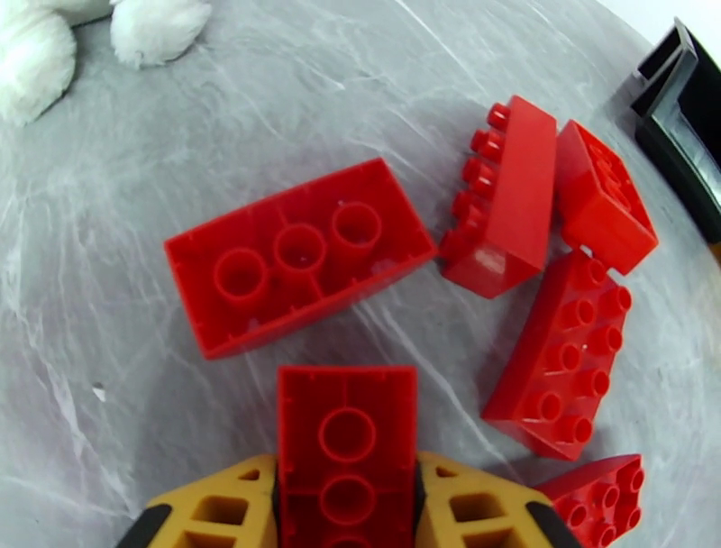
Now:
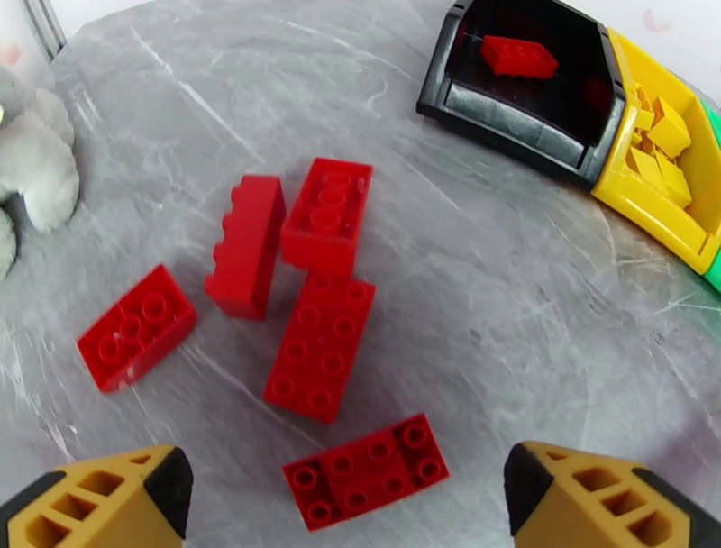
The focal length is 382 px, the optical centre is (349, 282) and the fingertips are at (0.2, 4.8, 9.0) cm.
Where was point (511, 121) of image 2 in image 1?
[711, 179]
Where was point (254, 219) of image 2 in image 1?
[541, 157]
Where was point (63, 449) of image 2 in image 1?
[71, 422]
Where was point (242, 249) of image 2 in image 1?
[531, 189]
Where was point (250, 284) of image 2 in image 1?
[543, 242]
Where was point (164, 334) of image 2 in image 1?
[377, 279]
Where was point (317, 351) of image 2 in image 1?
[589, 364]
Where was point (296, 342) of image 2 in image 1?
[571, 346]
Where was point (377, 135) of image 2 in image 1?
[593, 124]
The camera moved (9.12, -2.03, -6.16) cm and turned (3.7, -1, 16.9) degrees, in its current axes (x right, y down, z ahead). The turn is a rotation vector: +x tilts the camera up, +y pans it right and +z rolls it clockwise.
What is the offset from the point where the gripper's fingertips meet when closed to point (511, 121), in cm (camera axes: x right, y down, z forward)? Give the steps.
Same point in image 1: (711, 179)
Lens distortion: too large to triangulate
Depth ≈ 19.0 cm
Right of the camera ≈ 9.4 cm
Down from the camera ≈ -9.4 cm
Offset = (right, down, depth) − fingertips = (9.4, -9.4, 19.0) − (0.2, 4.8, 9.0) = (9.2, -14.2, 10.0) cm
Between the fingers? no
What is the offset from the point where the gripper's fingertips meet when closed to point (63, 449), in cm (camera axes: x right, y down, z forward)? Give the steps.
Same point in image 1: (71, 422)
Lens distortion: too large to triangulate
Depth ≈ 14.7 cm
Right of the camera ≈ -16.1 cm
Down from the camera ≈ 9.4 cm
Offset = (right, down, depth) − fingertips = (-16.1, 9.4, 14.7) − (0.2, 4.8, 9.0) = (-16.3, 4.6, 5.7) cm
Between the fingers? no
